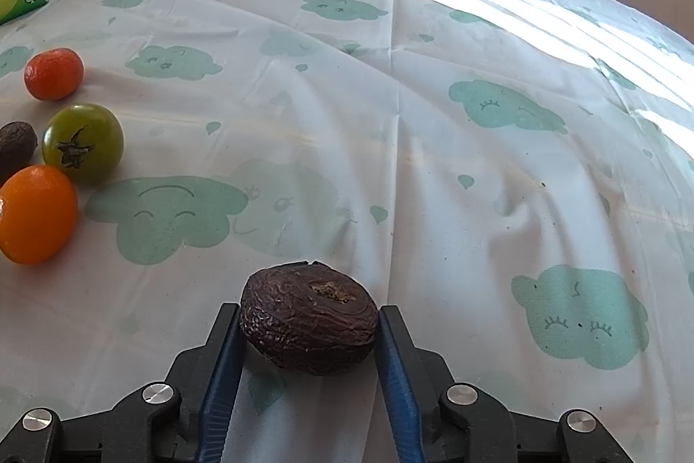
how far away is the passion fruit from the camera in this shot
4.1 inches
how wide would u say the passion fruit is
1.5 inches
